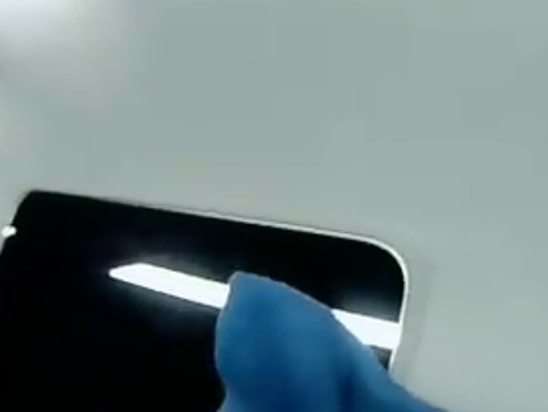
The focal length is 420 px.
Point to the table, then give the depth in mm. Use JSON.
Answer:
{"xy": [541, 72], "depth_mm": 161}

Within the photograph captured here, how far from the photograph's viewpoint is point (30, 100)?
292 mm

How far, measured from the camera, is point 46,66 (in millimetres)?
309

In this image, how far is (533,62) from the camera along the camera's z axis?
16.4cm

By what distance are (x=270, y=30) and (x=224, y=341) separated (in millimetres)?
175

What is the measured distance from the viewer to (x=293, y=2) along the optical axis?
23.0cm

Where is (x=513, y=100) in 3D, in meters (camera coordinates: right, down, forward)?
(0.104, -0.050, 0.159)

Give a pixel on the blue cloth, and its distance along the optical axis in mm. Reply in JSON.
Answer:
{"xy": [305, 379], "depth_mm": 110}

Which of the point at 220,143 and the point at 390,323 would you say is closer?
the point at 390,323

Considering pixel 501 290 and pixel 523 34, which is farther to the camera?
pixel 523 34

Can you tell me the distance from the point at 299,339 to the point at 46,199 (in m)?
0.180

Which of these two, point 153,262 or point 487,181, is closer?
point 487,181

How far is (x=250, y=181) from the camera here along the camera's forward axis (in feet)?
0.595

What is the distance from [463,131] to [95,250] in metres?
0.175

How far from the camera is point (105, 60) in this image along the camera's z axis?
0.271 m

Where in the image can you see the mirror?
[125,371]

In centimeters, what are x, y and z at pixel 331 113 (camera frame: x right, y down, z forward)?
(2.5, -4.2, 18.4)

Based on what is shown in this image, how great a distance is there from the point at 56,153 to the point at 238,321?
19.1 centimetres

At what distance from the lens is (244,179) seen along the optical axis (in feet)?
0.601

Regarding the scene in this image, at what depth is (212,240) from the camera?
0.168 m
